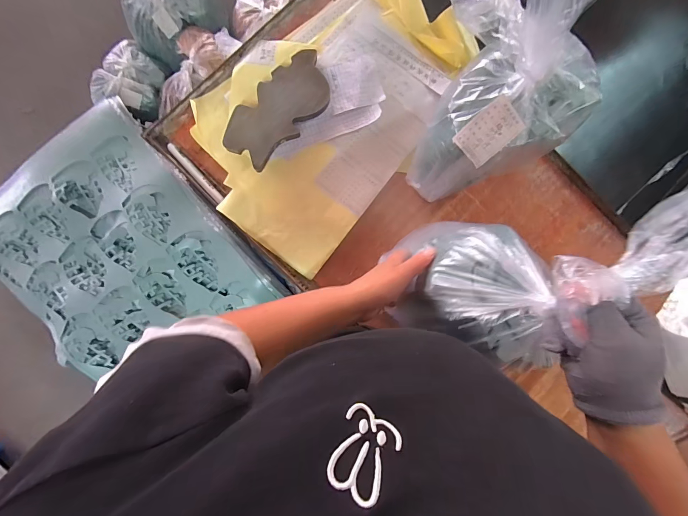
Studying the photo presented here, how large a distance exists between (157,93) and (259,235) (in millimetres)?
905

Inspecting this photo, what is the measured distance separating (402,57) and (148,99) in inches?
37.24

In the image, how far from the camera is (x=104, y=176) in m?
1.001

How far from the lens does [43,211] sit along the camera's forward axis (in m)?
0.978

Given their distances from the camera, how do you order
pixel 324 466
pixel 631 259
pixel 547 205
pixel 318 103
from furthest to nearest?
pixel 547 205, pixel 318 103, pixel 631 259, pixel 324 466

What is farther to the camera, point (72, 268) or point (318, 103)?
point (72, 268)

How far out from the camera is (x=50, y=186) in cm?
96.8

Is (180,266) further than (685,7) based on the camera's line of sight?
No

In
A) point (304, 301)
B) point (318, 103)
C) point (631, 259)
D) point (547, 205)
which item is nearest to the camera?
point (631, 259)

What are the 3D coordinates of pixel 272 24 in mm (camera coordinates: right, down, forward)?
(-124, -403, 574)

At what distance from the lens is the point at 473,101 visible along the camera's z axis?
387 millimetres

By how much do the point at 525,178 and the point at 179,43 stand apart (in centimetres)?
111.0

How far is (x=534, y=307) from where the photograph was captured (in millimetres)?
313

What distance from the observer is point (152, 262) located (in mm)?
979

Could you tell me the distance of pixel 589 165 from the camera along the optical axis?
1.035m

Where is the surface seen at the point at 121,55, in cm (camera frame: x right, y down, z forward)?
(-73.7, -67.2, 109.7)

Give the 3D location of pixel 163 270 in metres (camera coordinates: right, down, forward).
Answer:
(-0.533, 0.037, 0.977)

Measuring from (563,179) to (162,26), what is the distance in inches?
47.28

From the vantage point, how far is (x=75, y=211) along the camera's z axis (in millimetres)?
980

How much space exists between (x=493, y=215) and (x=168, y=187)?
89.6 cm

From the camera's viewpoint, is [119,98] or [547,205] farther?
[119,98]

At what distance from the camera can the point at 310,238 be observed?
0.569m

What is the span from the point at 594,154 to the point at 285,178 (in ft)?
3.281
